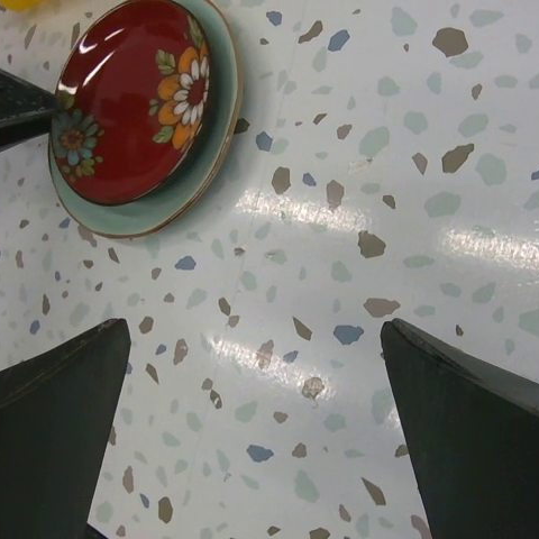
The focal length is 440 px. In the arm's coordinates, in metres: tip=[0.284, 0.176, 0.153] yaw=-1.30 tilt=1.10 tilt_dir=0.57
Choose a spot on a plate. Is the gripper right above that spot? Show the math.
Plate: pixel (144, 216)
Spot straight below the gripper: (367, 333)
Gap right in the picture ≈ -0.159 m
Gap up in the picture ≈ 0.088 m
Picture right, in the arm's axes = (cos(yaw), sin(yaw)) = (cos(-1.30), sin(-1.30)) = (0.267, -0.964)
Picture up, in the arm's axes = (-sin(yaw), cos(yaw)) = (0.964, 0.267)
Move = gap right × picture right + gap up × picture up = -0.159 × (0.267, -0.964) + 0.088 × (0.964, 0.267) = (0.042, 0.177) m
New position = tip + move = (0.284, 0.176) + (0.042, 0.177) = (0.326, 0.353) m
Distance to move = √(0.042² + 0.177²) = 0.182 m
Lined up (within 0.02 m)? 0.182 ≥ 0.02, so no
